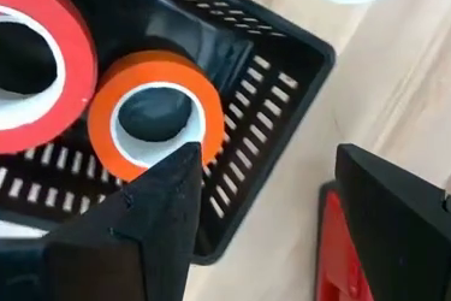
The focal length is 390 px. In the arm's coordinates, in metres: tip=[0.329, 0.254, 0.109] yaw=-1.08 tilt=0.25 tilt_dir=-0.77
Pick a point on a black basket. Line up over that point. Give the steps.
Black basket: at (263, 87)
Going straight down, the gripper lands at: (221, 100)
Offset right in the picture ≈ 0.021 m
Offset up in the picture ≈ 0.005 m
Picture right, in the arm's axes = (cos(yaw), sin(yaw)) = (cos(-1.08), sin(-1.08)) = (0.471, -0.882)
Picture up, in the arm's axes = (-sin(yaw), cos(yaw)) = (0.882, 0.471)
Move = offset right · picture right + offset up · picture up = 0.021 · (0.471, -0.882) + 0.005 · (0.882, 0.471) = (0.014, -0.016) m
Target = tip + move = (0.329, 0.254) + (0.014, -0.016) = (0.343, 0.238) m
Length of the move = √(0.014² + (-0.016)²) = 0.021 m
Lined up before the move (within 0.02 m)? 0.021 ≥ 0.02, so no
